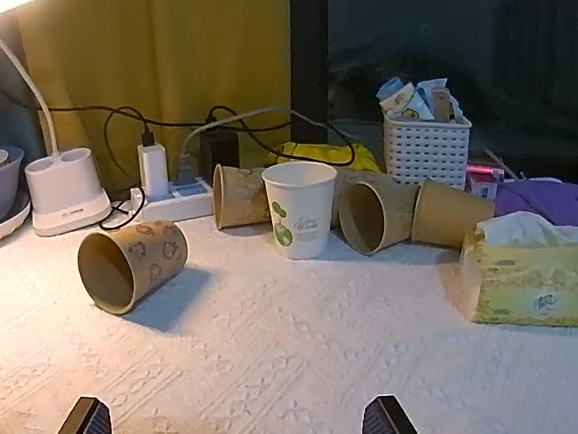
Estimate the width of the white paper cup at (301, 188): is it below 2.5 centimetres?
no
Does the desk lamp at (64, 181) have to shift right or left so it's in the horizontal middle of the photo?
right
Going by the photo, to move the brown paper cup at (128, 262) to where the white paper cup at (301, 188) is, would you go right or left?
right
I need to know whether the brown paper cup at (128, 262) is too wide for fingers that open to 4 centimetres. Is it?
yes
